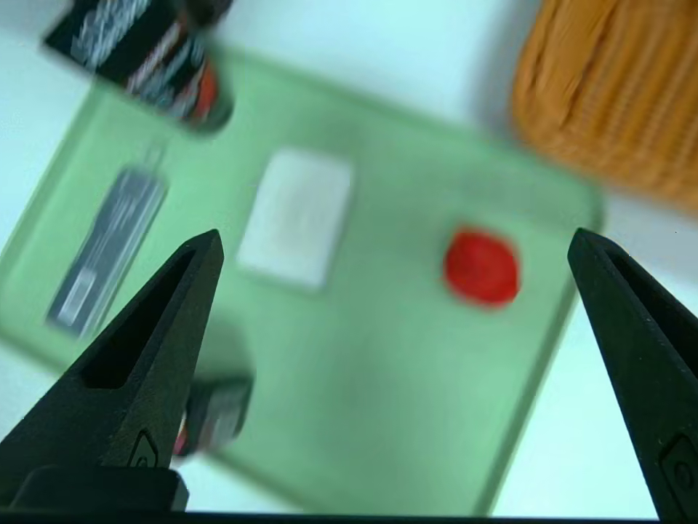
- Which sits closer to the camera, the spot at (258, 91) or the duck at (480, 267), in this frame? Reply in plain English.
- The duck at (480, 267) is closer to the camera.
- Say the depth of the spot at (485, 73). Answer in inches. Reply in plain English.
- Its depth is about 13 in.
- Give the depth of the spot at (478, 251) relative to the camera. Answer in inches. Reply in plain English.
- It's roughly 11 in from the lens.
